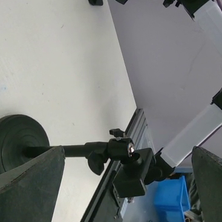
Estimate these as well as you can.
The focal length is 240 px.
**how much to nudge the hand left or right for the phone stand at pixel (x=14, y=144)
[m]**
Left: 0.157 m.

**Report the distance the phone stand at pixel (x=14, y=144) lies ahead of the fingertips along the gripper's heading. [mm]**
Approx. 100 mm.

